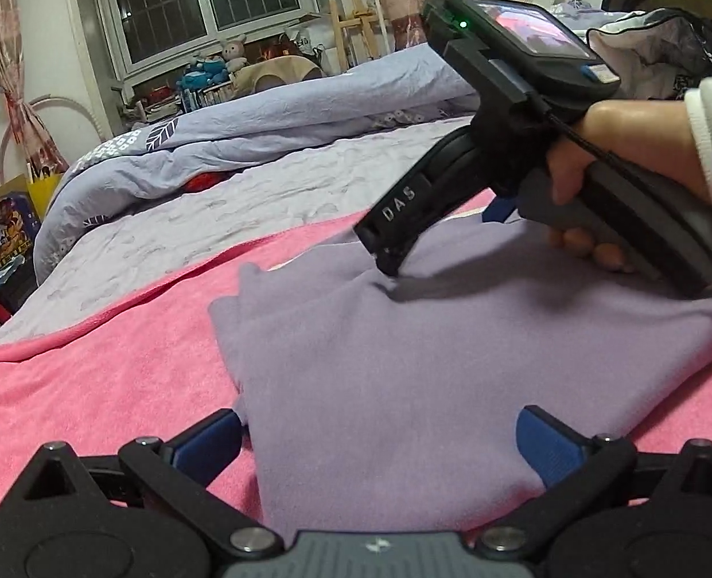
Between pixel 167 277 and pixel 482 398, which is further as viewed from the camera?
pixel 167 277

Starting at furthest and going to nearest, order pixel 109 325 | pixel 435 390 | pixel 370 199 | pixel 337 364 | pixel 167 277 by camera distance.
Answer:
pixel 370 199 > pixel 167 277 > pixel 109 325 > pixel 337 364 > pixel 435 390

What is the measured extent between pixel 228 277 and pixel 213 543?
318 millimetres

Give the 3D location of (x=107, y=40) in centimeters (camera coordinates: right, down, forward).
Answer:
(-171.6, -171.2, 219.8)

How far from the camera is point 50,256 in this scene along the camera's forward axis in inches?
30.56

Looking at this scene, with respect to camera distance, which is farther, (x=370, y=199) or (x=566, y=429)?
(x=370, y=199)

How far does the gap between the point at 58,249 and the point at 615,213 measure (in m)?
0.98

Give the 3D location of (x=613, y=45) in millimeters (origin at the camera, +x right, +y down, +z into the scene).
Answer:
(497, -496, 633)

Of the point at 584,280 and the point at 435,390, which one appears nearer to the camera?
the point at 435,390

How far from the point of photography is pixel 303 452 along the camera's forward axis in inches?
5.51

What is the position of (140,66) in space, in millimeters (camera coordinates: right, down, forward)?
(-1515, -1563, 2426)

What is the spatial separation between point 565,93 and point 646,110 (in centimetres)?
4.0

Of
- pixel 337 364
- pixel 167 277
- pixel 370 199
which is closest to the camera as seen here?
pixel 337 364

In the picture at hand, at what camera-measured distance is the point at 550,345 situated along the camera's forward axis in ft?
0.53

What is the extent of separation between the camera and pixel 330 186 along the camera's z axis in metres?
0.58

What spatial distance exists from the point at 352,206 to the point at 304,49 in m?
2.18

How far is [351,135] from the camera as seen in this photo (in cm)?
91.8

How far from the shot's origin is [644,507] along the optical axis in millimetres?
55

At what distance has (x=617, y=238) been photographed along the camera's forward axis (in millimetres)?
184

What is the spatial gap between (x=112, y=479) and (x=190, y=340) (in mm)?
200

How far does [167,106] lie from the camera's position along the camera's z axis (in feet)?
8.00

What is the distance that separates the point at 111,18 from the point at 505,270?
325.8 cm

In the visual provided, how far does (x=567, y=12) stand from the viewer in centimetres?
104.6
